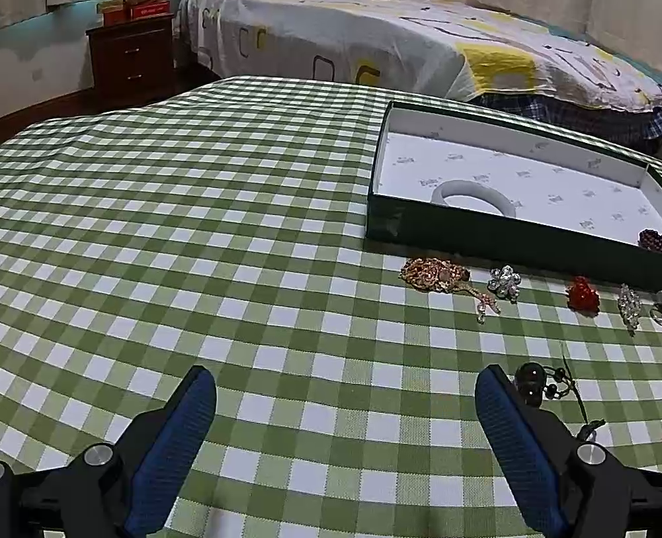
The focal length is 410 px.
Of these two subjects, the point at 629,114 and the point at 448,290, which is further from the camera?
the point at 629,114

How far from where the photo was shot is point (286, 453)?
0.160 meters

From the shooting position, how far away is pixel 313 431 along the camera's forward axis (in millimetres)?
169

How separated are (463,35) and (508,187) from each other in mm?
560

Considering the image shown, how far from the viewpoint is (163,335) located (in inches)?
7.99

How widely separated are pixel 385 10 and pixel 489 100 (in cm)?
47.2

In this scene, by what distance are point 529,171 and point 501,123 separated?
0.062m

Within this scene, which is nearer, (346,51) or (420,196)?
(420,196)

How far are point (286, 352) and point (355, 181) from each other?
0.601 ft

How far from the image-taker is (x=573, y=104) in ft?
2.647

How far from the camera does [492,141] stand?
410 millimetres

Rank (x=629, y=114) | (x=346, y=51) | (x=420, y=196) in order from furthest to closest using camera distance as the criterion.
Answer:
(x=629, y=114) > (x=346, y=51) > (x=420, y=196)

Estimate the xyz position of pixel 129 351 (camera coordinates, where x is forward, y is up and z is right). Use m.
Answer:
(0.193, -0.043, -0.105)

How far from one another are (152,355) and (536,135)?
1.397 ft

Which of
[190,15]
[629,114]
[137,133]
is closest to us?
[137,133]

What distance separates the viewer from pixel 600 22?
1.342 meters

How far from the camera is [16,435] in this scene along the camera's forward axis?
0.471 ft

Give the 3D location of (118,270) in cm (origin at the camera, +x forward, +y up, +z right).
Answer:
(23.8, -0.1, -13.7)

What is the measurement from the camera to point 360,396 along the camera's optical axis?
18.4cm

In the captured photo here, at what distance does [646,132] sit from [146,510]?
1734 millimetres

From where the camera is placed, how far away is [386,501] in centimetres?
14.5

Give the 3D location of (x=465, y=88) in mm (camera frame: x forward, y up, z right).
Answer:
(606, 301, 221)

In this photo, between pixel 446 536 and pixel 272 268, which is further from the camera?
pixel 272 268
